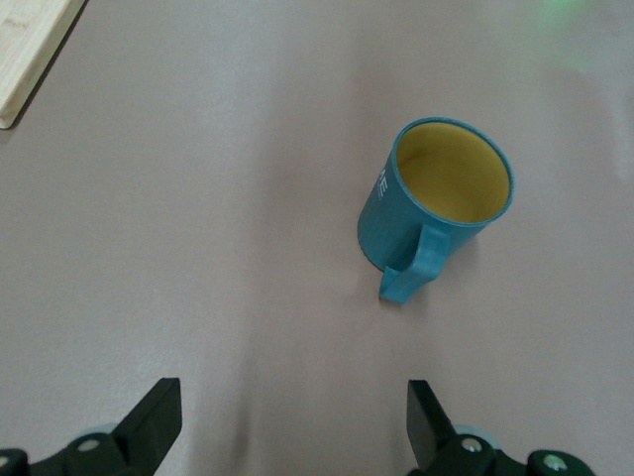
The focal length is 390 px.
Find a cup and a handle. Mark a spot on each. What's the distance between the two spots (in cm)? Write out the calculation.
Cup: at (443, 185), depth ≈ 28.8 cm
Handle: at (399, 285), depth ≈ 24.9 cm
Gap across the image ≈ 8.1 cm
Depth gap = 28.8 - 24.9 = 3.9 cm
Total distance = √(gap across the image² + depth gap²) = √(8.1² + 3.9²) = 9.0 cm
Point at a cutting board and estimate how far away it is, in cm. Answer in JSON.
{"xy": [34, 25], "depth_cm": 32.7}
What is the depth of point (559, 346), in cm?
29.5
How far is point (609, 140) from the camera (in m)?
0.420
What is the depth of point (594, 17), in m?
0.537
